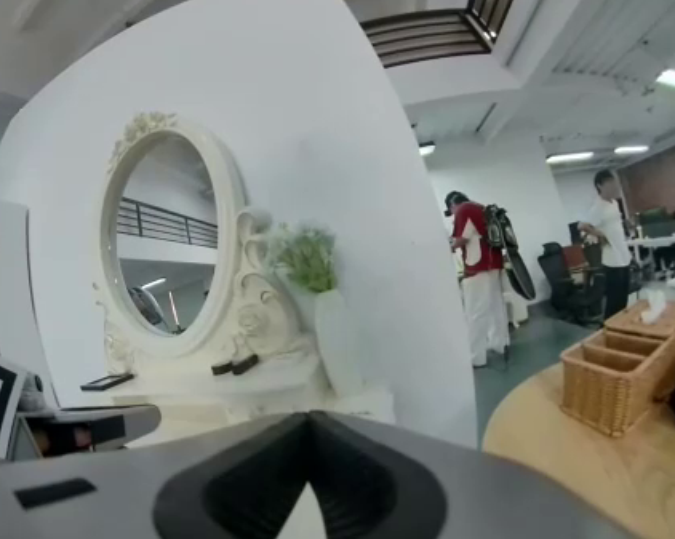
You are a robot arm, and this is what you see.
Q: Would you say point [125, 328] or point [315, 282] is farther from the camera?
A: point [125, 328]
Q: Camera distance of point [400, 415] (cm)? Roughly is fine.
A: 45
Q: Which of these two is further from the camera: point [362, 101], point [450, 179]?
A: point [450, 179]
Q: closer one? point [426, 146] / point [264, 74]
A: point [264, 74]
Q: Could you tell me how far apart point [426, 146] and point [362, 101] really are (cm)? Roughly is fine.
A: 288
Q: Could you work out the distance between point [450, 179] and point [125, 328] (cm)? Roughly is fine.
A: 352
